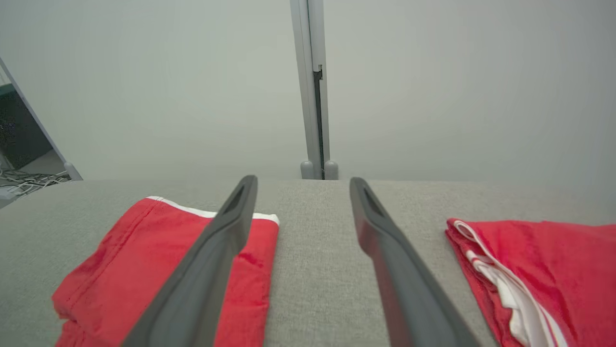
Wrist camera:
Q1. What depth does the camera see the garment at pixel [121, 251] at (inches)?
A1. ~8.3 inches.

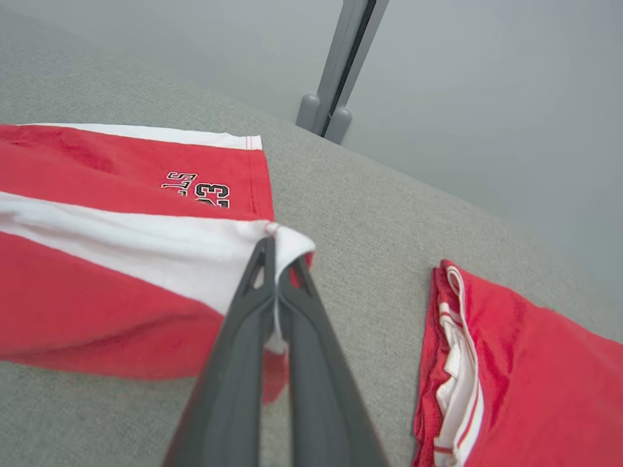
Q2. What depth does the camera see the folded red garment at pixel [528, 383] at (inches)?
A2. ~9.7 inches.

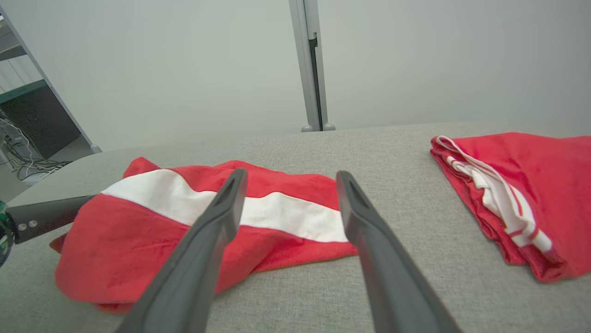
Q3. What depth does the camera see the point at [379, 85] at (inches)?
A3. ~24.5 inches.

